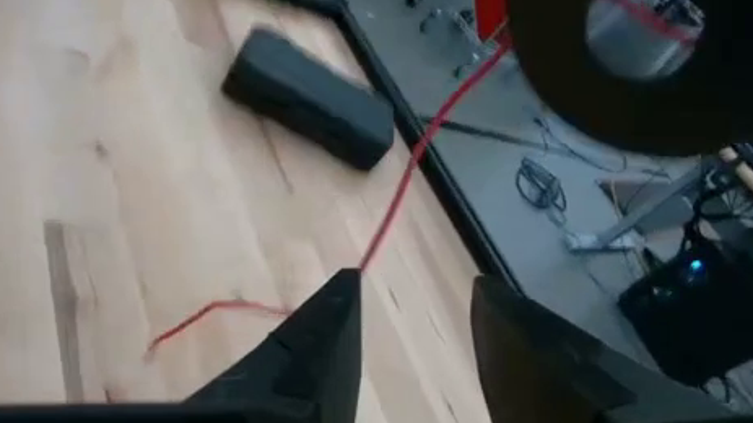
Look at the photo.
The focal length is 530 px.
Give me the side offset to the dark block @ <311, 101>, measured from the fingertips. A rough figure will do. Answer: left by 6cm
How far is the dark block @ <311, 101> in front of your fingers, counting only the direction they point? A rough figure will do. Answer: 36cm
